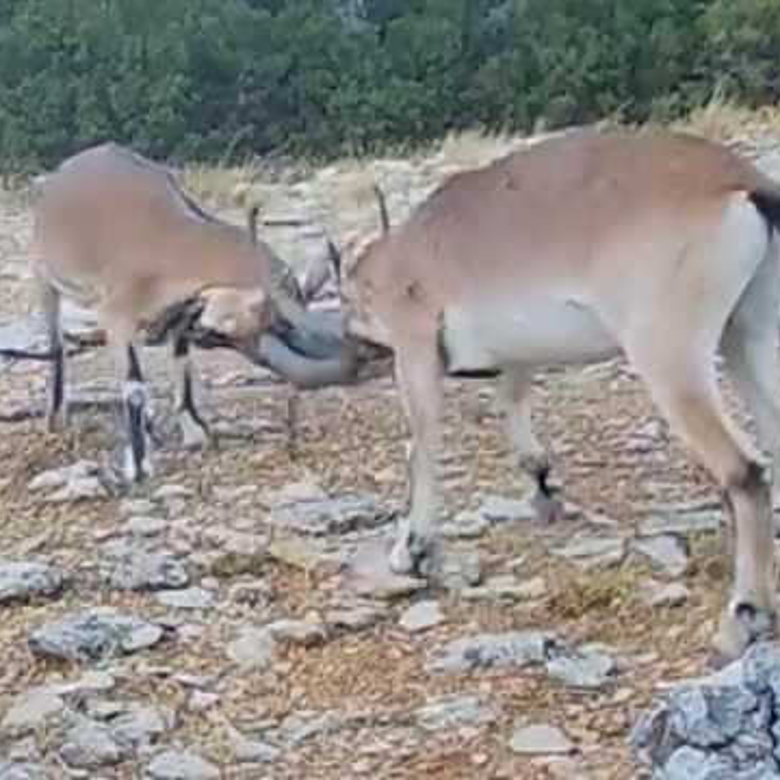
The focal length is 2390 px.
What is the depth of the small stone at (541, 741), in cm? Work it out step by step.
Opposite edges: (508, 744), (575, 744)
True span: about 13.8 cm
Apparent span = 575 - 508 = 67 px
Depth = focal length * true span / apparent span = 2390 * 13.8 / 67 = 492.3 cm
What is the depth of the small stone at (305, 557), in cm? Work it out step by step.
Opposite edges: (270, 541), (341, 569)
True span: about 19.7 cm
Apparent span = sqrt((341 - 270)^2 + (569 - 541)^2) = 76 px
Depth = focal length * true span / apparent span = 2390 * 19.7 / 76 = 619.5 cm
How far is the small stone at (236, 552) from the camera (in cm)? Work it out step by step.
Opposite edges: (211, 560), (271, 559)
True span: about 15.6 cm
Apparent span = sqrt((271 - 211)^2 + (560 - 559)^2) = 60 px
Depth = focal length * true span / apparent span = 2390 * 15.6 / 60 = 621.4 cm
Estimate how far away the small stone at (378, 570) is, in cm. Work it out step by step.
Opposite edges: (345, 582), (428, 582)
True span: about 20.6 cm
Apparent span = 428 - 345 = 83 px
Depth = focal length * true span / apparent span = 2390 * 20.6 / 83 = 593.2 cm
